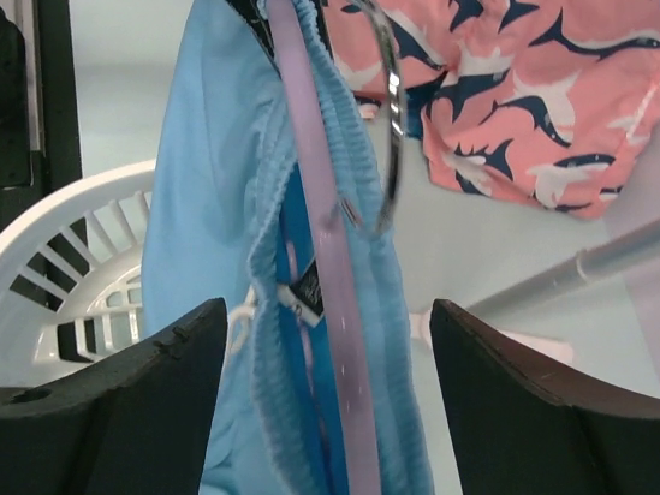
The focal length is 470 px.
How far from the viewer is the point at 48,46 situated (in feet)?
1.848

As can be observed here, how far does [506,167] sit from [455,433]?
0.557 meters

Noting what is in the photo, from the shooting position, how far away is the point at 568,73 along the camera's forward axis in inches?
22.05

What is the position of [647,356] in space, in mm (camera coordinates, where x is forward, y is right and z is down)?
(643, 442, 152)

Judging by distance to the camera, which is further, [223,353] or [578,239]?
[578,239]

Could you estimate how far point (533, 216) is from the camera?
0.664 meters

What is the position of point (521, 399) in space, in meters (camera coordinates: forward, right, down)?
(0.078, 0.032, 0.026)

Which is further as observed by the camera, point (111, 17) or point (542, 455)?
point (111, 17)

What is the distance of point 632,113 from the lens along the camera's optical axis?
558mm

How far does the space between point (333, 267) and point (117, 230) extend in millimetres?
367

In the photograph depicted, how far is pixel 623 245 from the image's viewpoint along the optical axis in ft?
1.022

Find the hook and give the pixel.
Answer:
[396, 121]

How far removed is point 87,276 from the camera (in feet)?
1.534

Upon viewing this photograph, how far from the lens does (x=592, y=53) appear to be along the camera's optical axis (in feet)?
1.719

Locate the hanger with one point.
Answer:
[322,228]

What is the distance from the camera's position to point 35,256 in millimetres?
391

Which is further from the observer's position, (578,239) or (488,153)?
(578,239)

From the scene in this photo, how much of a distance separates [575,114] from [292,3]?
51.3 cm

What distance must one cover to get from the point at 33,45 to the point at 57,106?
3.18 inches

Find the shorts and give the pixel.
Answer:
(200,206)
